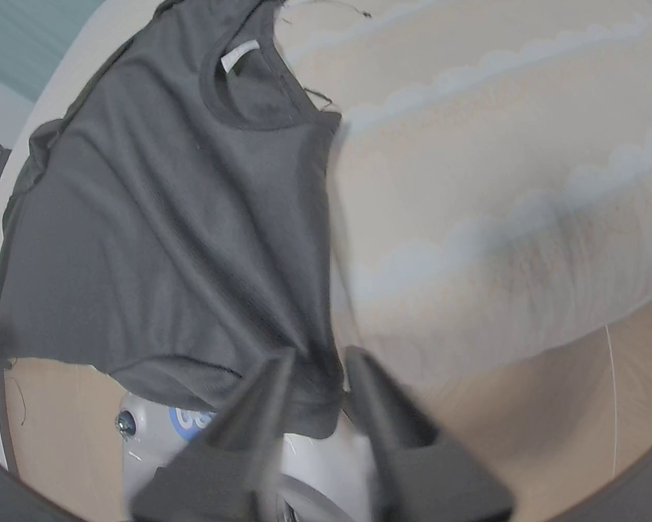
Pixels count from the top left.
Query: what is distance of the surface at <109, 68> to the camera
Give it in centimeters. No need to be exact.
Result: approx. 25 centimeters
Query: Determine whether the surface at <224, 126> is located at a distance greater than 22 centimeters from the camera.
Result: no
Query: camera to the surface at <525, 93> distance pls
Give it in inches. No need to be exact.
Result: approx. 4 inches
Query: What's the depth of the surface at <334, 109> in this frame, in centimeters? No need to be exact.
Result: approx. 13 centimeters
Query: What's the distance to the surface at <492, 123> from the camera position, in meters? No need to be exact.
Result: approx. 0.10 meters
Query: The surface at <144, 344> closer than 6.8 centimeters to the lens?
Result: no
